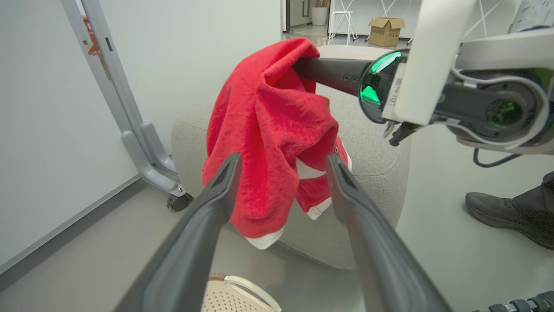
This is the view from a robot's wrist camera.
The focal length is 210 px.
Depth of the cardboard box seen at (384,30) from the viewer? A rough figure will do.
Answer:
Around 280 cm.
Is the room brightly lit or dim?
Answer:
The room is brightly and fairly evenly lit.
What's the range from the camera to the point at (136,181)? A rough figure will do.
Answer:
I'd say 80 cm.
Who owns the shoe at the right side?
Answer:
The photo can't tell me who owns that dark shoe.
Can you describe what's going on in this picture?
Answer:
A robot arm on the right is holding up a red cloth item with white edging in front of a rounded grey seat or table, with another gripper's dark fingers in the foreground, part of a light basket at the bottom and a person's dark shoe on the right.
